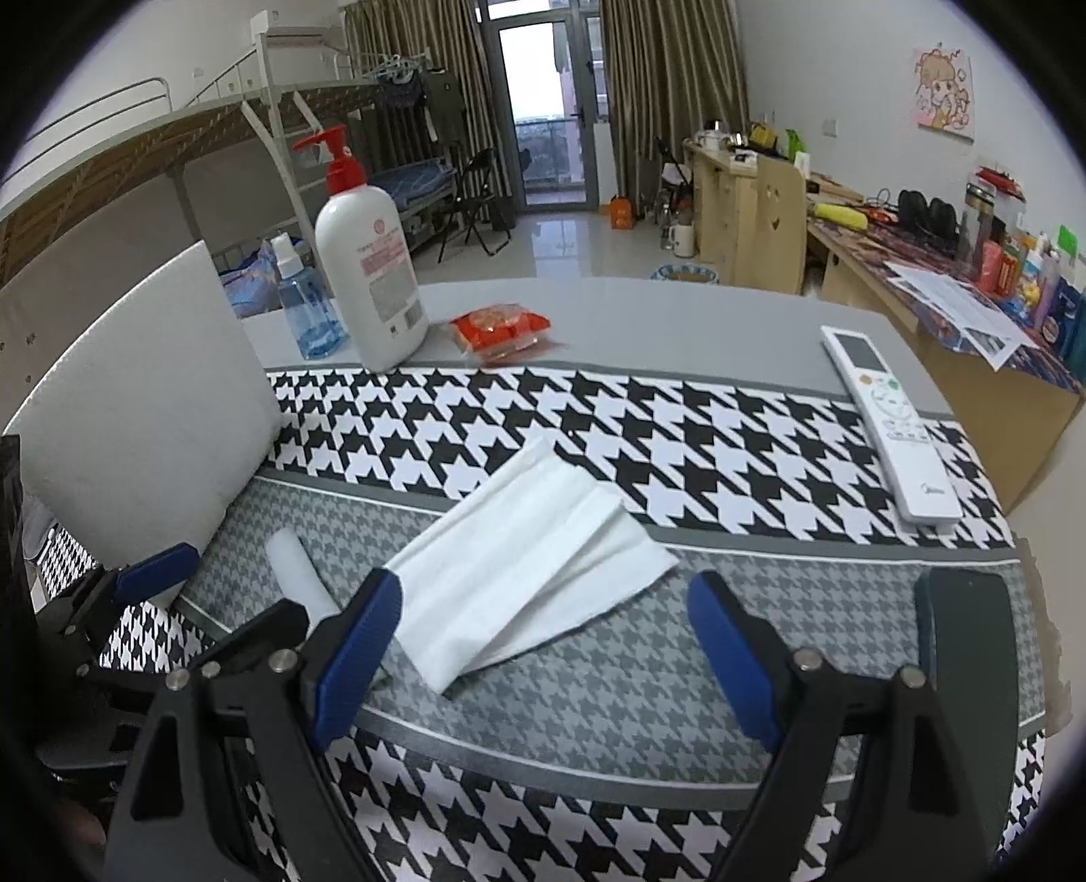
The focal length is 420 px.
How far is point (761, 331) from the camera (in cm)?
29.7
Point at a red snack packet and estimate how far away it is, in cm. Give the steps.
Pixel: (492, 332)
Edges: (459, 345), (538, 314)
Size in pixels = sqrt((538 - 459)^2 + (345 - 314)^2) = 85 px
Real size ≈ 6.3 cm
Depth = focal length * real size / size in pixels = 420 * 6.3 / 85 = 31.1 cm
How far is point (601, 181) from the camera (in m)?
3.02
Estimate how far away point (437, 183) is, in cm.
273.6
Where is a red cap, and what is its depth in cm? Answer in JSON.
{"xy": [345, 173], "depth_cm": 21.3}
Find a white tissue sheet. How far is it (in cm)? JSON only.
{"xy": [541, 549], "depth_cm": 17.7}
